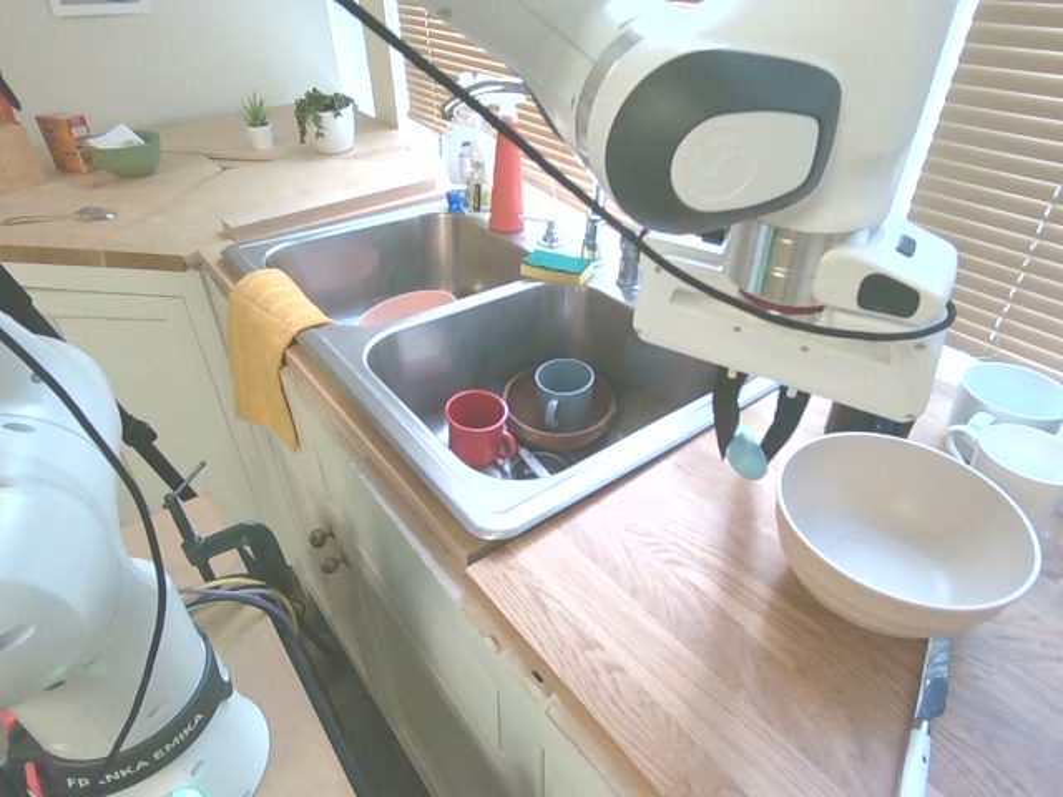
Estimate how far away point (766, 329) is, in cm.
42.9
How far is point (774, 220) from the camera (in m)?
0.359
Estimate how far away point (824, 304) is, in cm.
39.7
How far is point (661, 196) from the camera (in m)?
0.304
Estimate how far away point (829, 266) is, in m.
0.359
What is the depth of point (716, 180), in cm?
30.0
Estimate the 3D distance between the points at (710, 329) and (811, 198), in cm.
12.8
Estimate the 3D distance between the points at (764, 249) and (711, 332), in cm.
9.2
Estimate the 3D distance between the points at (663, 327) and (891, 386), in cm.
15.1
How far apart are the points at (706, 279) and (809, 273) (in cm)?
7.7
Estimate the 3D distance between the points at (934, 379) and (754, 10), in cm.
23.1
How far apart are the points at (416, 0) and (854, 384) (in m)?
0.337
